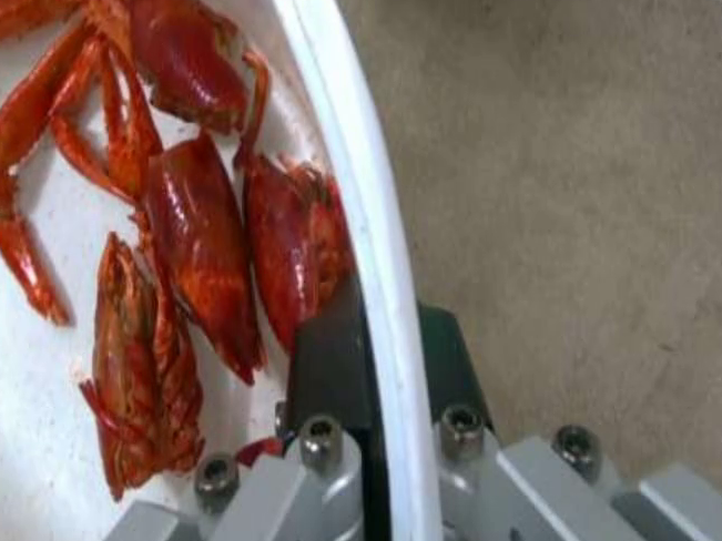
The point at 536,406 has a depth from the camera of 0.71 m.
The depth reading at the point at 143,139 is 0.17 m.
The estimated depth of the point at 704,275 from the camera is 0.66 m.
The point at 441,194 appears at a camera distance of 0.73 m.
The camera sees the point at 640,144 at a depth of 0.67 m.
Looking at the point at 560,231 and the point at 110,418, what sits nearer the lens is the point at 110,418.
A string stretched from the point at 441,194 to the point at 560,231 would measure 0.15 m.
